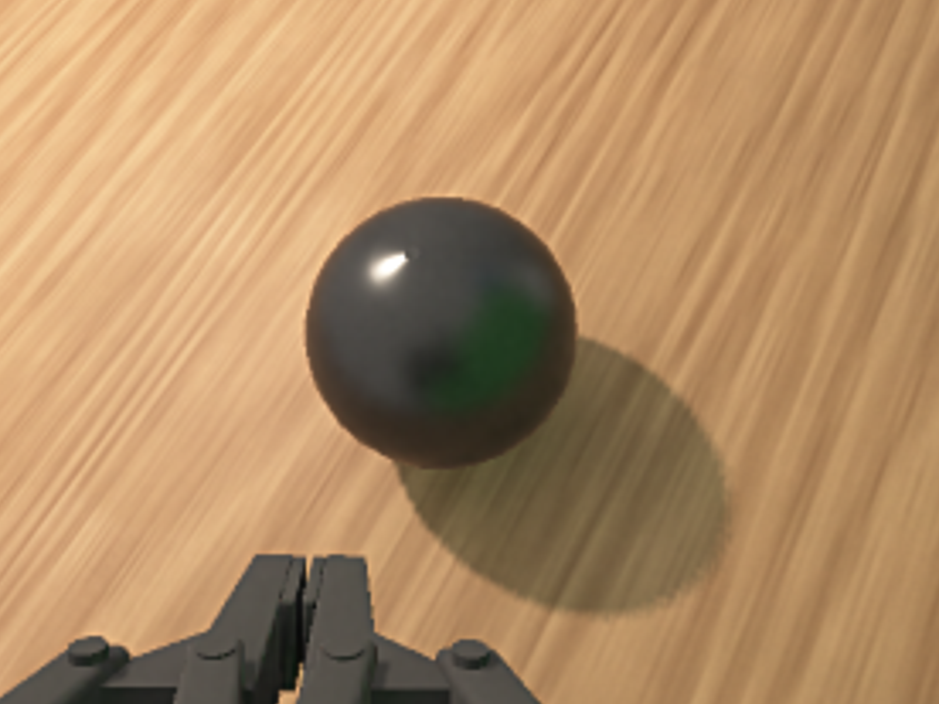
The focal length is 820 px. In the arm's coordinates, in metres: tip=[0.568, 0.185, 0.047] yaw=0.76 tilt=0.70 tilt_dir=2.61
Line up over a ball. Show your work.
Ball: at (440, 331)
Going straight down, the gripper lands at: (396, 661)
Offset right in the image ≈ 0.021 m
Offset up in the image ≈ 0.051 m
Image right, in the arm's axes = (cos(yaw), sin(yaw)) = (cos(0.76), sin(0.76)) = (0.725, 0.689)
Image up, in the arm's axes = (-sin(yaw), cos(yaw)) = (-0.689, 0.725)
Move = offset right × image right + offset up × image up = 0.021 × (0.725, 0.689) + 0.051 × (-0.689, 0.725) = (-0.020, 0.051) m
Goal = tip + move = (0.568, 0.185) + (-0.020, 0.051) = (0.548, 0.236) m
Distance to move = √((-0.020)² + 0.051²) = 0.055 m
Lined up to begin with (within 0.02 m)? 0.055 ≥ 0.02, so no
